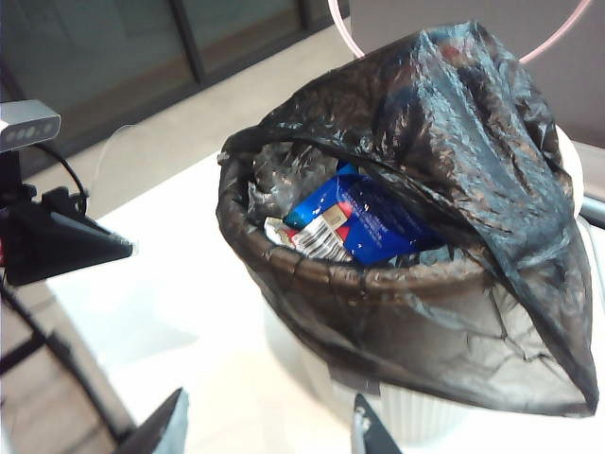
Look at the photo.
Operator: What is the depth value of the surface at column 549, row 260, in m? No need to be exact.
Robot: Around 0.23m.
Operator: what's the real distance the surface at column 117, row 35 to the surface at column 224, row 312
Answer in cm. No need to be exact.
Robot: They're about 260cm apart.
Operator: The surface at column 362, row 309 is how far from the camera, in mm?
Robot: About 229mm from the camera.
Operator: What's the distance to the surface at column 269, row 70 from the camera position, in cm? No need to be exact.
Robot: 320cm.
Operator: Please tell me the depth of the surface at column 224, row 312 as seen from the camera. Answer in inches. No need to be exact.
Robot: Estimated at 22in.
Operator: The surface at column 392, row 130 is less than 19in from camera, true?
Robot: Yes
